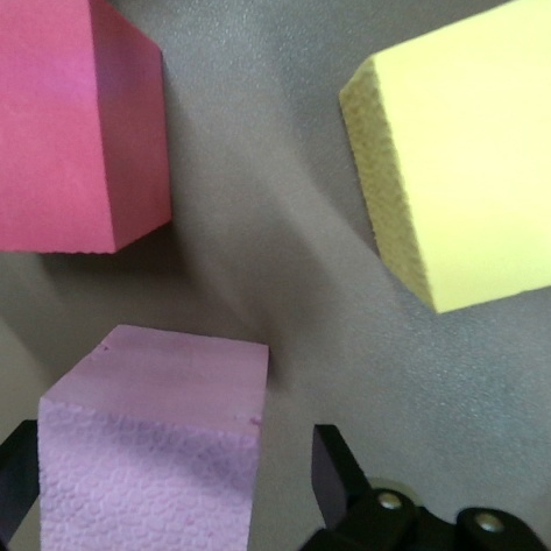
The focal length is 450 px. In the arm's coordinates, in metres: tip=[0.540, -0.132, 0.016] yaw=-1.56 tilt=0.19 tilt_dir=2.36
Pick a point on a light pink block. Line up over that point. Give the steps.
Light pink block: at (153, 447)
Going straight down, the gripper lands at: (180, 447)
Offset right in the image ≈ 0.002 m
Offset up in the image ≈ 0.028 m
Image right, in the arm's axes = (cos(yaw), sin(yaw)) = (cos(-1.56), sin(-1.56)) = (0.011, -1.000)
Image up, in the arm's axes = (-sin(yaw), cos(yaw)) = (1.000, 0.011)
Move = offset right · image right + offset up · image up = 0.002 · (0.011, -1.000) + 0.028 · (1.000, 0.011) = (0.028, -0.002) m
Target = tip + move = (0.540, -0.132) + (0.028, -0.002) = (0.568, -0.134) m
Distance to move = √(0.028² + (-0.002)²) = 0.028 m
Lined up already (within 0.02 m)? 0.028 ≥ 0.02, so no
